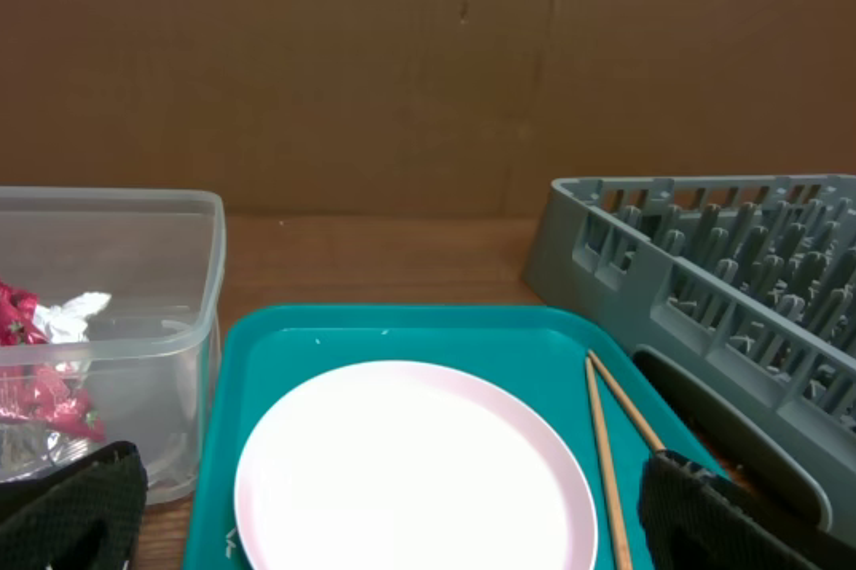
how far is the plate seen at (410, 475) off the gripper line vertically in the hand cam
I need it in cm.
down by 15.1 cm
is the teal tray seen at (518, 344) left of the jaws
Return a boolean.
false
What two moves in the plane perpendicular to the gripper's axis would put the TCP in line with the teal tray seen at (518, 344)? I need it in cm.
right by 10.0 cm, down by 15.5 cm
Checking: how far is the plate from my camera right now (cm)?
29.2 cm
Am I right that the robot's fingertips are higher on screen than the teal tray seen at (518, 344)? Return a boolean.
false
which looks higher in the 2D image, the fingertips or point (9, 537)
the fingertips
